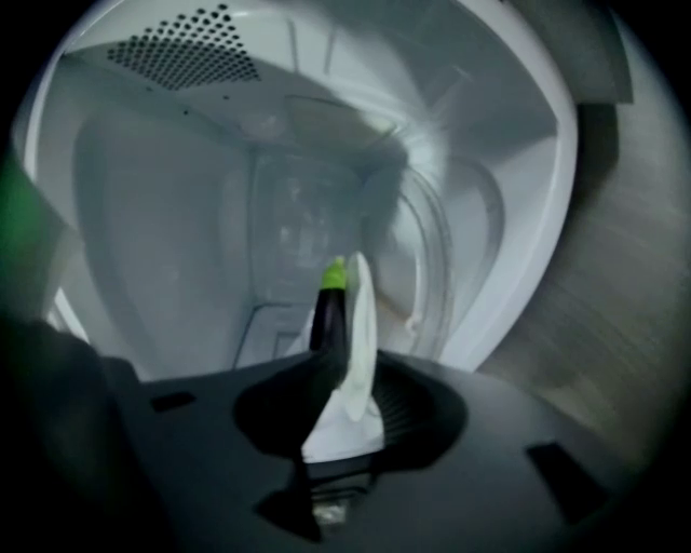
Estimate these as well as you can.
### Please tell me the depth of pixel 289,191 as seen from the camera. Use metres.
Roughly 0.233 metres

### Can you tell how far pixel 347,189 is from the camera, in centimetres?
Roughly 24.9 centimetres

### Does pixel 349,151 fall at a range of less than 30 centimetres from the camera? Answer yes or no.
Yes

